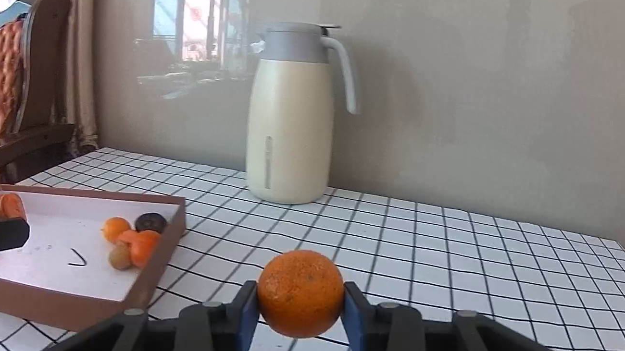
Compare the depth of the orange at <300, 289> and the tall cream thermos jug at <292, 99>; which is closer to the camera? Tell me briefly.
The orange is closer to the camera.

Looking at the orange at <300, 289>, how wide is it, in centimeters? Tell me briefly.
Maybe 3.1 centimetres.

